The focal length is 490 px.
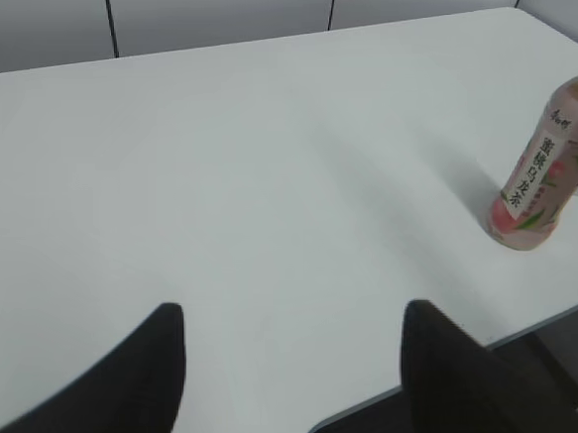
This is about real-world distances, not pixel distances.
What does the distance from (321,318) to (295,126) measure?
275 mm

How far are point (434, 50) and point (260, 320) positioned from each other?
58.9 centimetres

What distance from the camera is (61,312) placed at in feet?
1.30

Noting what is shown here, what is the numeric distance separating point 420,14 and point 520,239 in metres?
0.60

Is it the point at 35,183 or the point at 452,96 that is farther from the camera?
the point at 452,96

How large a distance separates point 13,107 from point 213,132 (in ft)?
0.78

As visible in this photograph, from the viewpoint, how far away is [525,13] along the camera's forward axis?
96.1cm

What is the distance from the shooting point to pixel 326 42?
2.536 ft

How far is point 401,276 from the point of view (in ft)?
1.49

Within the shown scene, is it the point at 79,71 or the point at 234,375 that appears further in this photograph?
the point at 79,71

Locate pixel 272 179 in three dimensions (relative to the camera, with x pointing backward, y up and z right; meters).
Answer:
(-0.531, 0.040, -0.018)

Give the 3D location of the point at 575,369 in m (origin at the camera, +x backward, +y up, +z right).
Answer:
(-0.420, -0.127, 0.240)

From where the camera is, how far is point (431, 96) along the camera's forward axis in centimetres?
69.0

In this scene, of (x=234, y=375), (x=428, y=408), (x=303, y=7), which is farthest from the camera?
(x=303, y=7)

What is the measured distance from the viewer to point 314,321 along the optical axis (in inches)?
16.27

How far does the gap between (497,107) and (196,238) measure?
481mm

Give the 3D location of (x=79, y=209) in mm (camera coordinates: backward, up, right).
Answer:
(-474, 7, -203)

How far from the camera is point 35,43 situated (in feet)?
2.20

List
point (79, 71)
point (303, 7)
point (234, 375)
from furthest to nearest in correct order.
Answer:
point (303, 7) > point (79, 71) > point (234, 375)

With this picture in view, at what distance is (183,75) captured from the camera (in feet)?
2.17

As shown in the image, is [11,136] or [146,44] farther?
[146,44]

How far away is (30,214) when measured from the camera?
0.46 meters

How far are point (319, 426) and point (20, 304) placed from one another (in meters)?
0.25
